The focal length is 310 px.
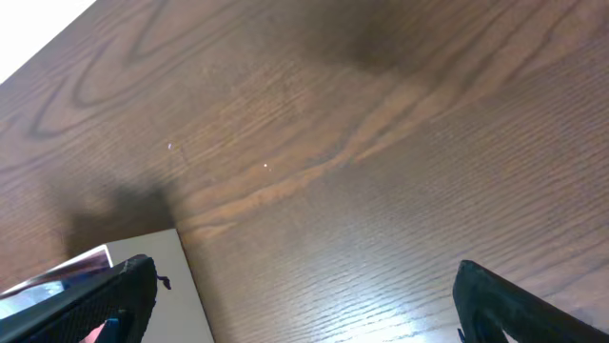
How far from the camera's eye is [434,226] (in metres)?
0.272

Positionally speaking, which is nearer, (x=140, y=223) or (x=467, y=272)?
(x=467, y=272)

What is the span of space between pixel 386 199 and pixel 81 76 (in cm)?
42.4

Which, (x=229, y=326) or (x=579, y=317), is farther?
(x=229, y=326)

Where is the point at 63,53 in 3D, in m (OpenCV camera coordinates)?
(-0.330, -0.161, 0.423)

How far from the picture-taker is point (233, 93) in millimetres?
339

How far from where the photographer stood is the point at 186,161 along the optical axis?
0.355 metres

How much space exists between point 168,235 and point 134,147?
123 millimetres

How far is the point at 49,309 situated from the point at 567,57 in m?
0.343

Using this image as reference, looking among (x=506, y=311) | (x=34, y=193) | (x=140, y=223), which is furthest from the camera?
(x=34, y=193)

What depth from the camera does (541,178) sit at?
0.248 meters

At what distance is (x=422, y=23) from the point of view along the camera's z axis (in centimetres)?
28.0

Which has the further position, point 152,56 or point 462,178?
point 152,56

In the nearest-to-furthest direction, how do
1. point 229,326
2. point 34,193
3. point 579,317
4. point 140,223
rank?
1. point 579,317
2. point 229,326
3. point 140,223
4. point 34,193

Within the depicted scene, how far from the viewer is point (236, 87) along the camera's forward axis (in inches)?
13.31

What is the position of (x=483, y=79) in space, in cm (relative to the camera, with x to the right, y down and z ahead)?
(15.7, -7.8, 26.3)

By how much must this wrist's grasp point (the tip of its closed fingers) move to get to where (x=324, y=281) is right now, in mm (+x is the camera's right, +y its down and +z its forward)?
(22, 74, 206)

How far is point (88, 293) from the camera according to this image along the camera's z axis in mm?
71

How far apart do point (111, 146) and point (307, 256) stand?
0.940ft

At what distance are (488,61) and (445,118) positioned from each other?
59mm

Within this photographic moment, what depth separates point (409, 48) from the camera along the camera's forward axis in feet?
0.928

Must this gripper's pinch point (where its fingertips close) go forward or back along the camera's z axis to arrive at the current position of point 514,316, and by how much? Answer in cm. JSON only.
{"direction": "back", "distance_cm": 2.7}

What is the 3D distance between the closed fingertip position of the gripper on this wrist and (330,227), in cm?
20.9

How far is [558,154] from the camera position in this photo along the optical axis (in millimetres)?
245

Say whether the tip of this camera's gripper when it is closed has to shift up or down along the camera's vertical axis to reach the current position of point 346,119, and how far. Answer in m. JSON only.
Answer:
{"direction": "up", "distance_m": 0.084}

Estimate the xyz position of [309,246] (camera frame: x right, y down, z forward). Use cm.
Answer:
(0.8, 7.5, 30.7)

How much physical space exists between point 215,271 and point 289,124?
0.179 metres
